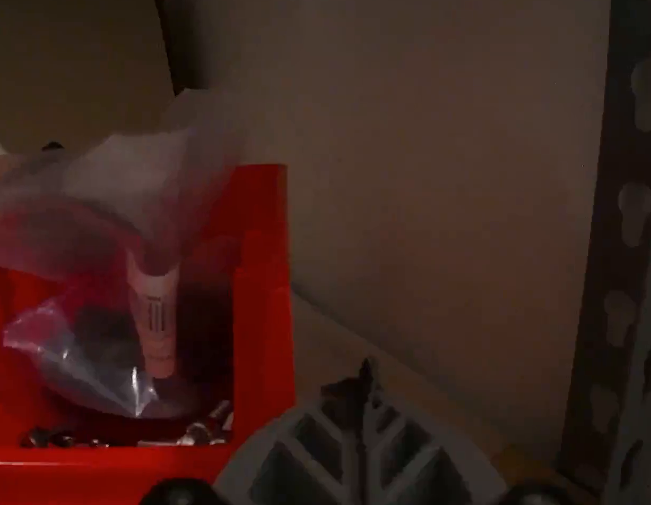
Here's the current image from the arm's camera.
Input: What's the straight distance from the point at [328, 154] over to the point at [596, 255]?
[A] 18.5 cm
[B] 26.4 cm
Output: A
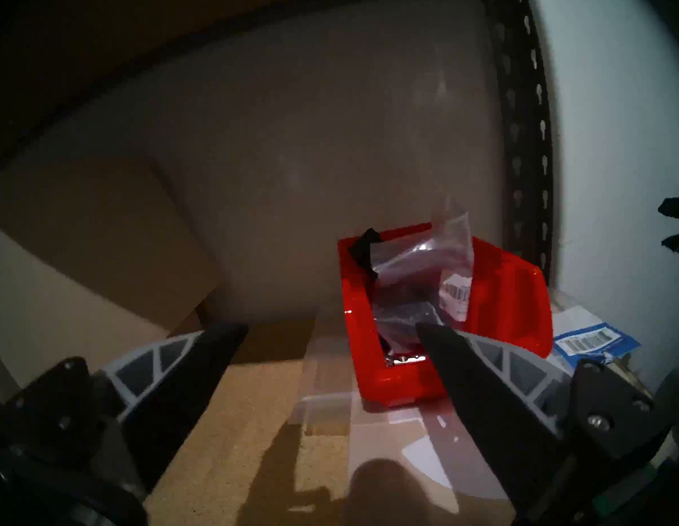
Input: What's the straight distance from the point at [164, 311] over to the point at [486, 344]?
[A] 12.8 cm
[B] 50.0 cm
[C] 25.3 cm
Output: C
